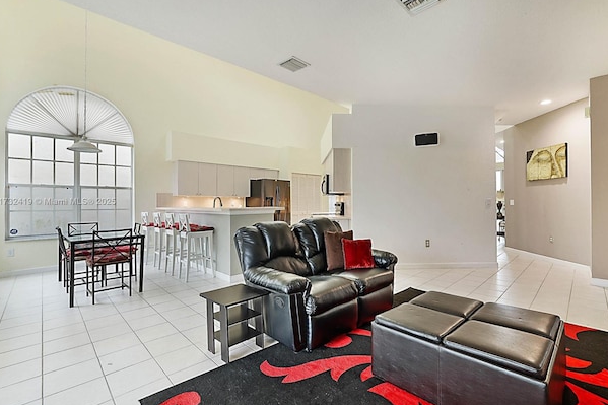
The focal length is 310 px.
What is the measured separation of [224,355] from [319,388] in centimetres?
76

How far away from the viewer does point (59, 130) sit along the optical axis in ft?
18.8

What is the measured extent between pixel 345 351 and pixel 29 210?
19.4ft

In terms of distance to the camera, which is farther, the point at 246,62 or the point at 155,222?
the point at 155,222

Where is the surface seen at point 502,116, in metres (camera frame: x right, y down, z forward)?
(3.93, -1.70, 6.04)

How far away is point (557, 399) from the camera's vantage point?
5.18 feet

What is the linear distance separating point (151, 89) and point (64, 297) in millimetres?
4567

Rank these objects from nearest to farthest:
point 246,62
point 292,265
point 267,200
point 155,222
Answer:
point 292,265 < point 246,62 < point 155,222 < point 267,200

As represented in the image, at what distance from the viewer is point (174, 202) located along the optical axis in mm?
7129

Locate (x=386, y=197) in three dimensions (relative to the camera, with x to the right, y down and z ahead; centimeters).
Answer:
(147, -9, 550)

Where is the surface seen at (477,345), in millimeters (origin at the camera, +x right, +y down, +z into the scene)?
(935, 770, 1652)

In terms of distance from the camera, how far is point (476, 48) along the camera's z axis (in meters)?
3.45

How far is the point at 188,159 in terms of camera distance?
22.9ft

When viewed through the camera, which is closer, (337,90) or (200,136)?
(337,90)

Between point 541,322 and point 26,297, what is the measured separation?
17.4 feet

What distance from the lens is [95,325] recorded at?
303 centimetres

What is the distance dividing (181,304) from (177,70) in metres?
5.69

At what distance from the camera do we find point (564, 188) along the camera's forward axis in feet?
18.6

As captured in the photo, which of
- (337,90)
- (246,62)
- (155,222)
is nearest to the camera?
(246,62)

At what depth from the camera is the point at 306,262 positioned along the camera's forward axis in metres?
3.32

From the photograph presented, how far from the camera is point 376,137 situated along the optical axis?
549 centimetres

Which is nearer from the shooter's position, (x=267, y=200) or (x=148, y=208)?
(x=148, y=208)

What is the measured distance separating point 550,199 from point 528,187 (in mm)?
606
